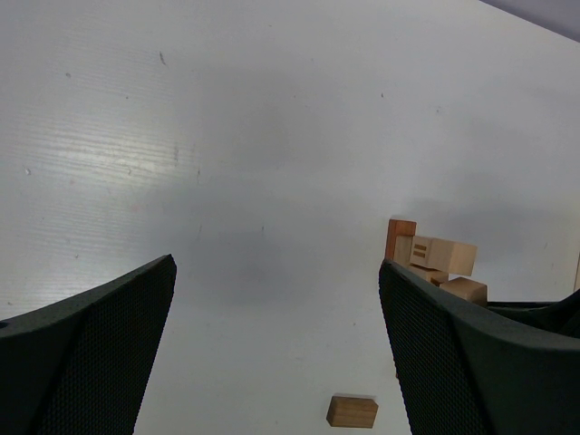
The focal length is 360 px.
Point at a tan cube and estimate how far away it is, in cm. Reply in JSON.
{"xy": [451, 257], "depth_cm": 33.1}
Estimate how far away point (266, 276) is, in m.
0.381
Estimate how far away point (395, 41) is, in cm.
40.5
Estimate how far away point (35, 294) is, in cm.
31.0
